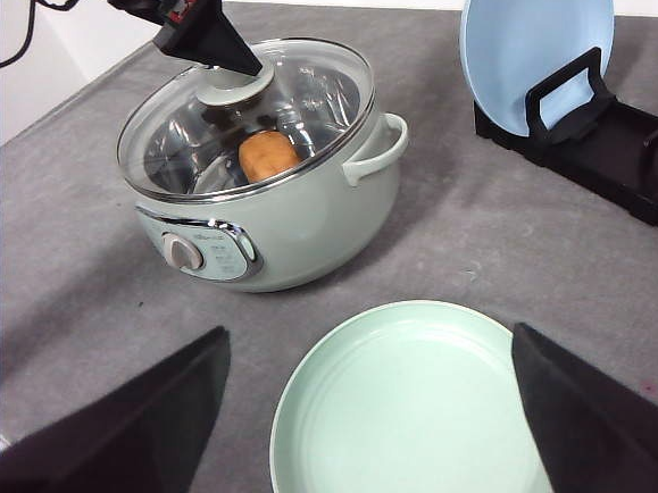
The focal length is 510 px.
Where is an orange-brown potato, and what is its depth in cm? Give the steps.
Position in the image: (266, 152)
Opposite edges: (241, 164), (290, 143)
Span in pixels = √((290 − 241)² + (164 − 143)²) = 53 px
Actual span ≈ 5.1 cm
Distance from the camera = focal length × actual span / span in pixels = 510 × 5.1 / 53 = 49.1 cm
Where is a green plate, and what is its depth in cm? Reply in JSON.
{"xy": [402, 402], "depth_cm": 38.2}
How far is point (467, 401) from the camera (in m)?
0.372
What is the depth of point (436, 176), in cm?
55.7
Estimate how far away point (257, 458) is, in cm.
38.3
